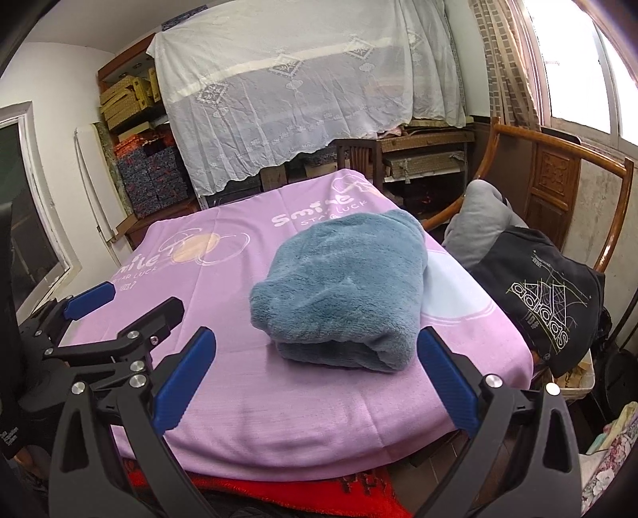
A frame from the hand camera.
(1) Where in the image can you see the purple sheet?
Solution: (327, 403)
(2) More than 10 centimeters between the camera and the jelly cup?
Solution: not found
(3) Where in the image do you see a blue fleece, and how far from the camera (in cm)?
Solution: (343, 291), 22 centimeters
